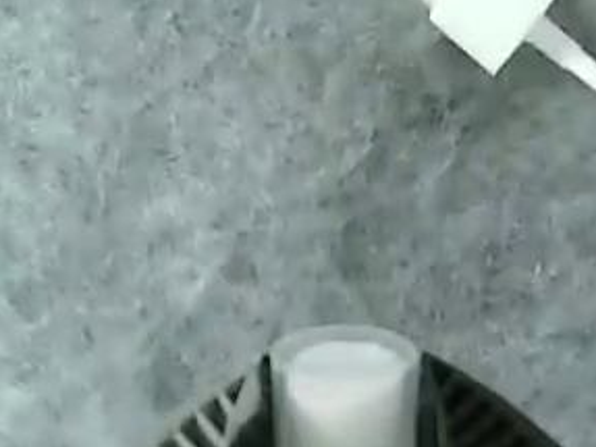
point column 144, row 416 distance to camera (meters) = 0.182
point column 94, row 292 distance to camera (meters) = 0.183
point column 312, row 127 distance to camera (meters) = 0.178
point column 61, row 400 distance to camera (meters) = 0.184
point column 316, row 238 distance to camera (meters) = 0.178
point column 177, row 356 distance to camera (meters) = 0.181
